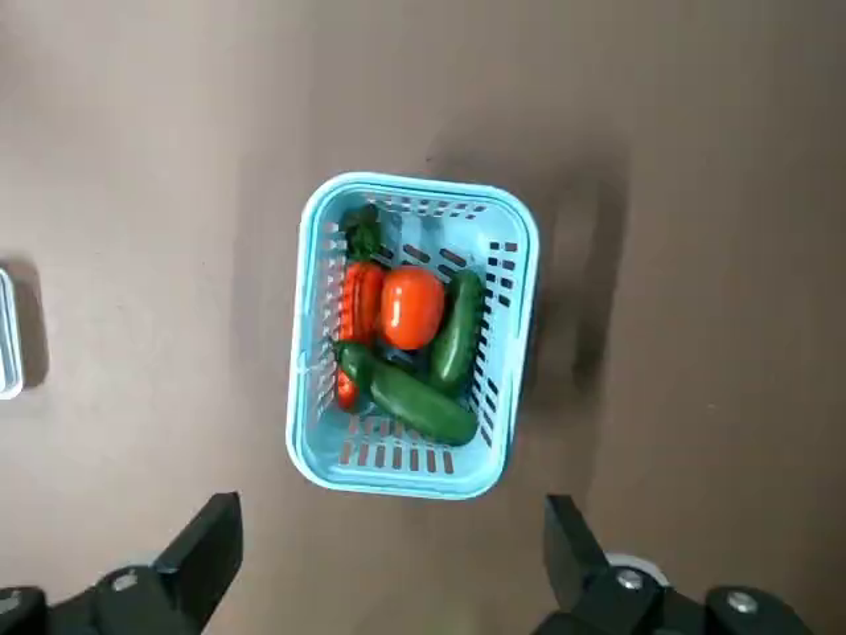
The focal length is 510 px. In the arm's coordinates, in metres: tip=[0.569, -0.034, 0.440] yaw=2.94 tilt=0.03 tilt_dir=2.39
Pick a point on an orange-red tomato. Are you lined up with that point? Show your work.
Orange-red tomato: pixel (413, 291)
Going straight down, the gripper lands at: (408, 327)
Offset right in the image: about 0.005 m
Offset up in the image: about 0.036 m
Image right, in the arm's axes = (cos(yaw), sin(yaw)) = (cos(2.94), sin(2.94)) = (-0.980, 0.200)
Image up, in the arm's axes = (-sin(yaw), cos(yaw)) = (-0.200, -0.980)
Move = offset right * image right + offset up * image up = 0.005 * (-0.980, 0.200) + 0.036 * (-0.200, -0.980) = (-0.012, -0.034) m
New position = tip + move = (0.569, -0.034) + (-0.012, -0.034) = (0.557, -0.068) m
Length of the move = sqrt((-0.012)^2 + (-0.034)^2) = 0.036 m
Lined up (within 0.02 m)? 0.036 >= 0.02, so no
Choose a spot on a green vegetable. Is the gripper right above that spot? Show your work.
Green vegetable: pixel (427, 410)
Going straight down, the gripper lands at: (408, 327)
Offset right in the image: about 0.019 m
Offset up in the image: about -0.086 m
Image right, in the arm's axes = (cos(yaw), sin(yaw)) = (cos(2.94), sin(2.94)) = (-0.980, 0.200)
Image up, in the arm's axes = (-sin(yaw), cos(yaw)) = (-0.200, -0.980)
Move = offset right * image right + offset up * image up = 0.019 * (-0.980, 0.200) + (-0.086) * (-0.200, -0.980) = (-0.001, 0.088) m
New position = tip + move = (0.569, -0.034) + (-0.001, 0.088) = (0.568, 0.054) m
Length of the move = sqrt((-0.001)^2 + 0.088^2) = 0.088 m
Lined up (within 0.02 m)? 0.088 >= 0.02, so no
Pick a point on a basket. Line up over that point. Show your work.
Basket: pixel (444, 228)
Going straight down, the gripper lands at: (408, 327)
Offset right in the image: about 0.041 m
Offset up in the image: about 0.100 m
Image right, in the arm's axes = (cos(yaw), sin(yaw)) = (cos(2.94), sin(2.94)) = (-0.980, 0.200)
Image up, in the arm's axes = (-sin(yaw), cos(yaw)) = (-0.200, -0.980)
Move = offset right * image right + offset up * image up = 0.041 * (-0.980, 0.200) + 0.100 * (-0.200, -0.980) = (-0.060, -0.090) m
New position = tip + move = (0.569, -0.034) + (-0.060, -0.090) = (0.509, -0.124) m
Length of the move = sqrt((-0.060)^2 + (-0.090)^2) = 0.108 m
Lined up already (within 0.02 m)? 0.108 >= 0.02, so no
